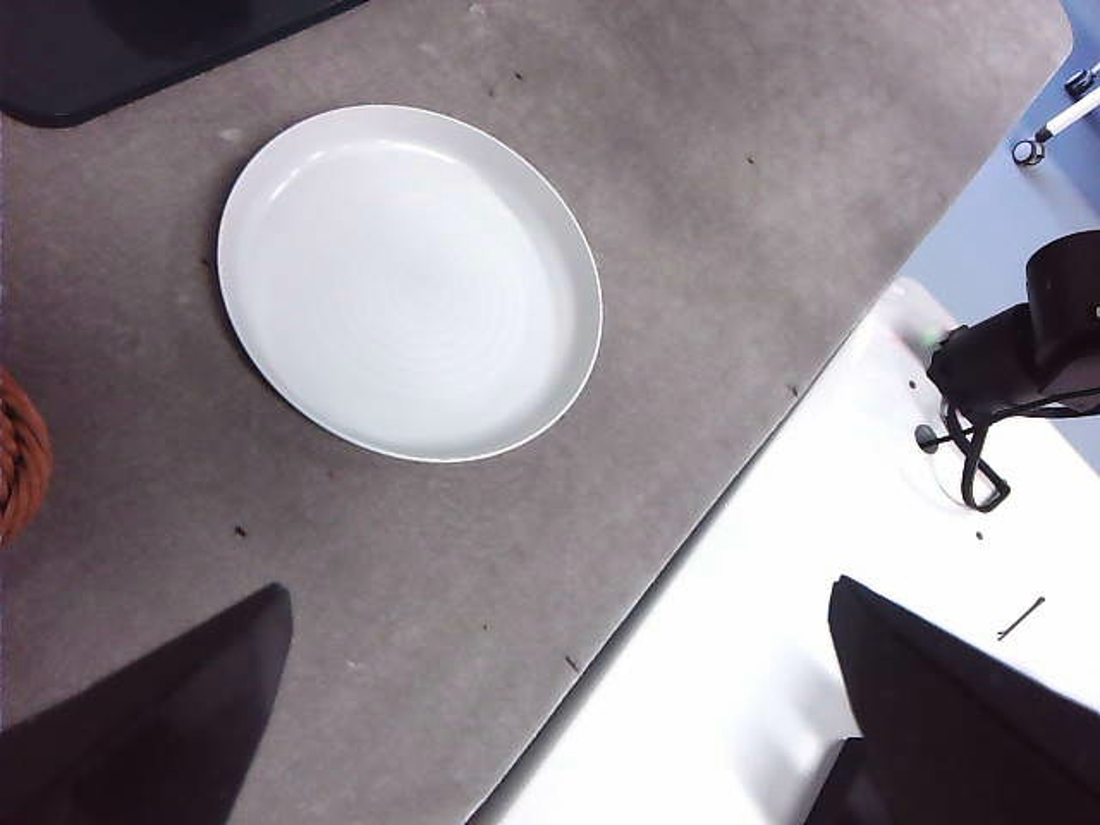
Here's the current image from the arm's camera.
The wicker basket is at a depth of 25 centimetres.
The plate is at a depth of 39 centimetres.
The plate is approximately 19 centimetres in width.
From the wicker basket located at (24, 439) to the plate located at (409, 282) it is 18 centimetres.
